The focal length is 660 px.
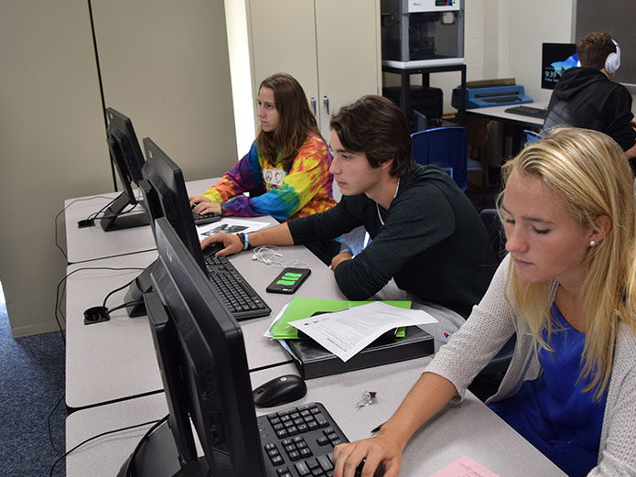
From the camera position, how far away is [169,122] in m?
3.38

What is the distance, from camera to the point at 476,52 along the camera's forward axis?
554cm

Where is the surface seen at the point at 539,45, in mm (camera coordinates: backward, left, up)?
(-5220, -1729, 1510)

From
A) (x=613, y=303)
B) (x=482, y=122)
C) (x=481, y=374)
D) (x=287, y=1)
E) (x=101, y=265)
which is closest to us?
(x=613, y=303)

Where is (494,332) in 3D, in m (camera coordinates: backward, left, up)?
(-1.33, -0.35, -0.19)

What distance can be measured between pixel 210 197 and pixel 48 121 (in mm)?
960

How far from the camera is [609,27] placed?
464 cm

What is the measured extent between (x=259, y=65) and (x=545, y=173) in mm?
3142

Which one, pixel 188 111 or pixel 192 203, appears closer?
pixel 192 203

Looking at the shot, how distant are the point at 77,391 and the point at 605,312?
107 cm

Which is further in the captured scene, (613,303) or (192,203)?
(192,203)

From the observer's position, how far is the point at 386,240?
177cm

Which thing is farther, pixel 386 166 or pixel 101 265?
pixel 101 265

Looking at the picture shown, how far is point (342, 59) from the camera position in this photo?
4161 millimetres

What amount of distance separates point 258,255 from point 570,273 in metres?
1.24

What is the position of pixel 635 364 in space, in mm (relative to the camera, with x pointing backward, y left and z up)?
(-1035, -489, -194)

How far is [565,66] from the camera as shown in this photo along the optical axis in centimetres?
468

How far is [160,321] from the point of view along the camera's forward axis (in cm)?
92

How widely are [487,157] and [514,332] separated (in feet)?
14.1

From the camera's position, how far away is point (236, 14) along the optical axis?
162 inches

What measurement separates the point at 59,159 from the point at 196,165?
69 cm

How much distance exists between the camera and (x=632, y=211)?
1.09m

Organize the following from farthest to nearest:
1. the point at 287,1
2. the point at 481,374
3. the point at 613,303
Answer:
the point at 287,1
the point at 481,374
the point at 613,303
